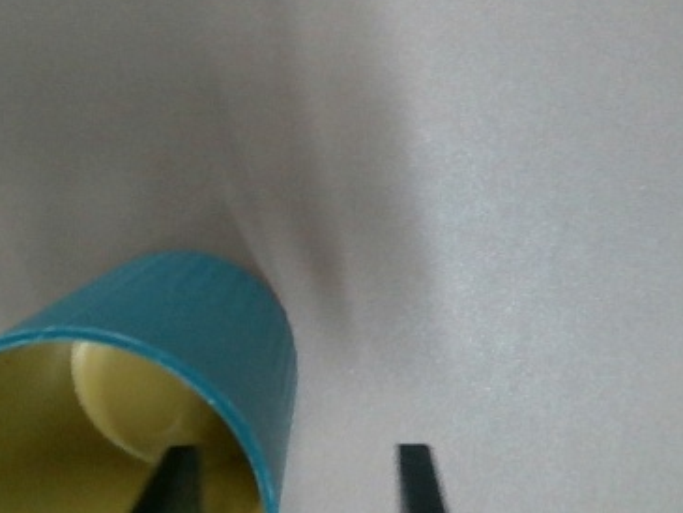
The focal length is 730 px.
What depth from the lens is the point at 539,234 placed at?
0.740 feet

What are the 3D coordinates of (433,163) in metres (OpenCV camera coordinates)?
(0.028, -0.029, 0.222)

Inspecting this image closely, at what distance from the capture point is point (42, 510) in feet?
0.607

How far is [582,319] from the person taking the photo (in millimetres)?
230

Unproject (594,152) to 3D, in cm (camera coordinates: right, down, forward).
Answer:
(7.8, -3.2, 22.0)

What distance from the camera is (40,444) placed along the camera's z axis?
0.198m

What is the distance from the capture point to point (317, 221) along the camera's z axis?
22.6cm

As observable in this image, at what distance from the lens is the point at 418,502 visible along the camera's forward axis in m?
0.134

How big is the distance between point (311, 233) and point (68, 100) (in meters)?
0.085

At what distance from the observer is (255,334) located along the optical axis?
0.185m

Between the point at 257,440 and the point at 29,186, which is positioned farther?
the point at 29,186

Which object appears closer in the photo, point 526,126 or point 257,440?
point 257,440

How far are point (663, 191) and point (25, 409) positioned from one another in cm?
19.6

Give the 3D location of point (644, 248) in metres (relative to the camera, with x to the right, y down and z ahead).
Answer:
(0.095, -0.003, 0.226)

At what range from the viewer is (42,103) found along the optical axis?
0.221 meters

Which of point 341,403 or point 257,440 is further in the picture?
point 341,403

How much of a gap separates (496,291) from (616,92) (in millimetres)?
71

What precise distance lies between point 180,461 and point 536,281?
4.97 inches

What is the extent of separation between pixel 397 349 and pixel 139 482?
0.088m

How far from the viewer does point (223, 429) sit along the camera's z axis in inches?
8.77

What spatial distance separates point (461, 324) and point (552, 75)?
82mm
